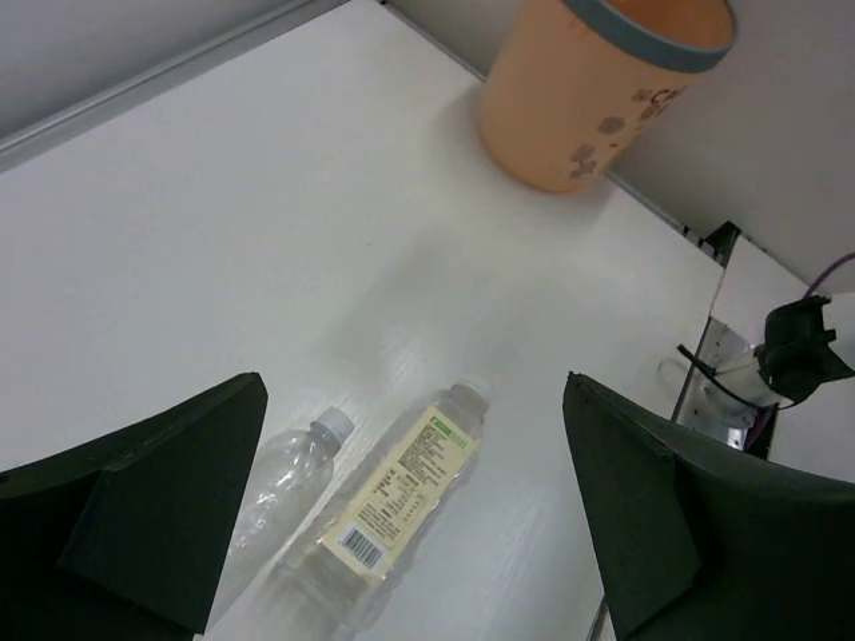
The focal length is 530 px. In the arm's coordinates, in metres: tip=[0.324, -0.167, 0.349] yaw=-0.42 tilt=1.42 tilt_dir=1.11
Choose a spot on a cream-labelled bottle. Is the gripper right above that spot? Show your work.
Cream-labelled bottle: at (402, 488)
Where the gripper would land: (321, 536)
Offset right in the image ≈ 0.058 m
Offset up in the image ≈ 0.037 m
Image right, in the arm's axes = (cos(yaw), sin(yaw)) = (cos(-0.42), sin(-0.42)) = (0.913, -0.408)
Image up, in the arm's axes = (-sin(yaw), cos(yaw)) = (0.408, 0.913)
Move = offset right × image right + offset up × image up = 0.058 × (0.913, -0.408) + 0.037 × (0.408, 0.913) = (0.068, 0.010) m
Target = tip + move = (0.324, -0.167) + (0.068, 0.010) = (0.392, -0.157) m
Length of the move = √(0.068² + 0.010²) = 0.069 m
Lined up (within 0.02 m)? 0.069 ≥ 0.02, so no
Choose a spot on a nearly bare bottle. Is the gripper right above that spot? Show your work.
Nearly bare bottle: at (287, 473)
Where the gripper would land: (321, 536)
Offset right in the image ≈ -0.028 m
Offset up in the image ≈ 0.061 m
Image right, in the arm's axes = (cos(yaw), sin(yaw)) = (cos(-0.42), sin(-0.42)) = (0.913, -0.408)
Image up, in the arm's axes = (-sin(yaw), cos(yaw)) = (0.408, 0.913)
Move = offset right × image right + offset up × image up = -0.028 × (0.913, -0.408) + 0.061 × (0.408, 0.913) = (-0.001, 0.067) m
Target = tip + move = (0.324, -0.167) + (-0.001, 0.067) = (0.323, -0.100) m
Length of the move = √((-0.001)² + 0.067²) = 0.067 m
Lined up (within 0.02 m)? 0.067 ≥ 0.02, so no
